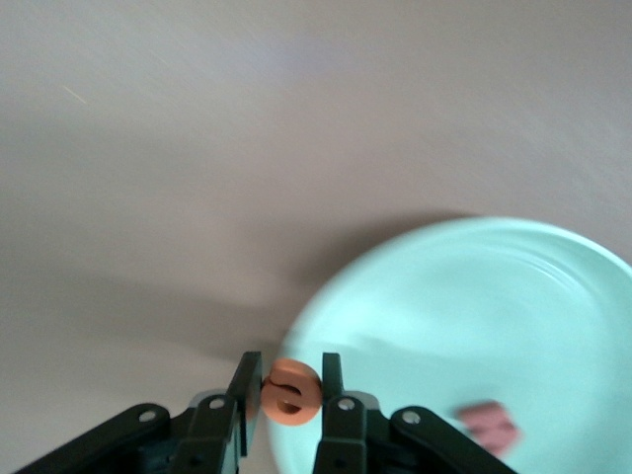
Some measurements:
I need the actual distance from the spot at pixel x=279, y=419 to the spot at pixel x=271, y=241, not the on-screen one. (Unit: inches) 3 inches
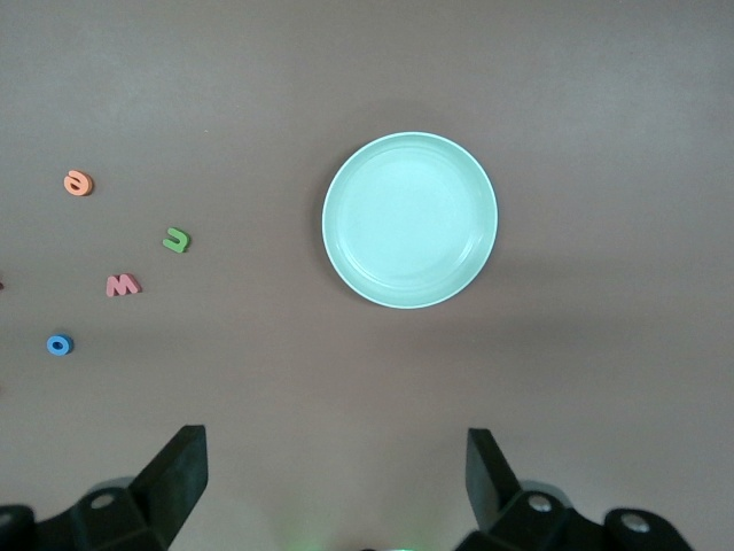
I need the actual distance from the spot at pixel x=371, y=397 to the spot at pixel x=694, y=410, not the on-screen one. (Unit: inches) 18 inches
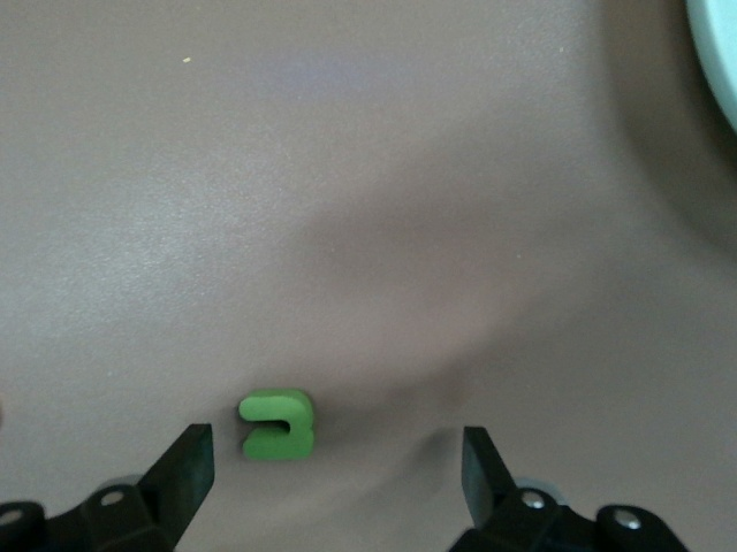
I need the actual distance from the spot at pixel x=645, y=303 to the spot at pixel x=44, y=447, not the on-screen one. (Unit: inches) 9 inches
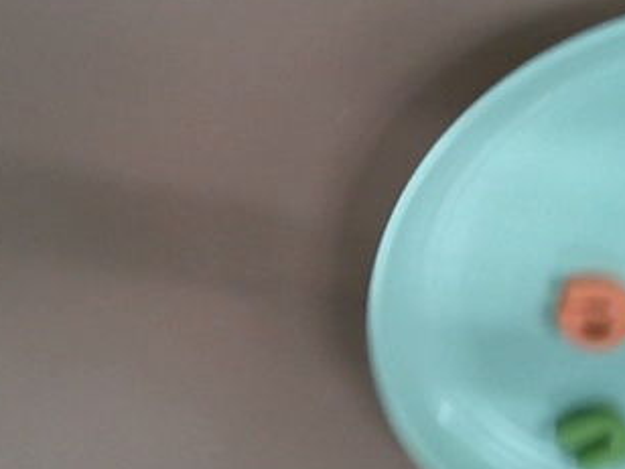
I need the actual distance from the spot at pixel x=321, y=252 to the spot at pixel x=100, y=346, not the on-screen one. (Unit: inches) 4 inches
